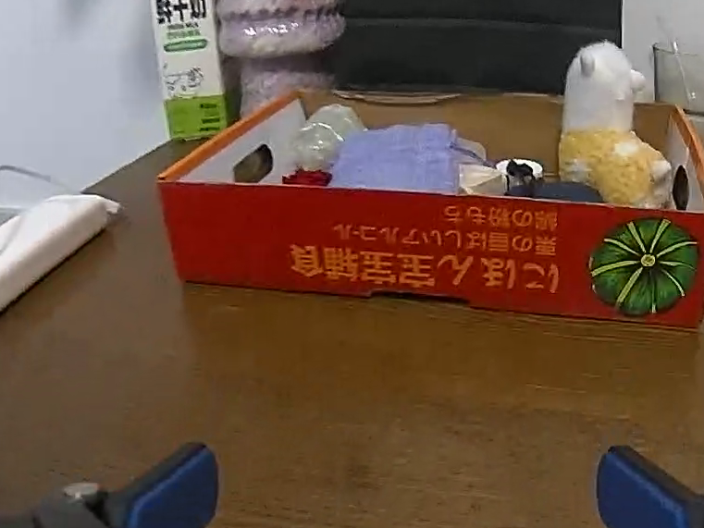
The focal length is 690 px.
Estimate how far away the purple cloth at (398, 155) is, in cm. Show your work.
Physical size ≈ 9.4 cm
Edges: (338, 153), (467, 159)
Size in pixels = √((467 - 338)² + (159 - 153)²) = 129 px
Depth = focal length · physical size / size in pixels = 690 · 9.4 / 129 = 50.3 cm
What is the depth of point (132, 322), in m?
0.386
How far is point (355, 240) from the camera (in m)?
0.373
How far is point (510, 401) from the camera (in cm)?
31.0
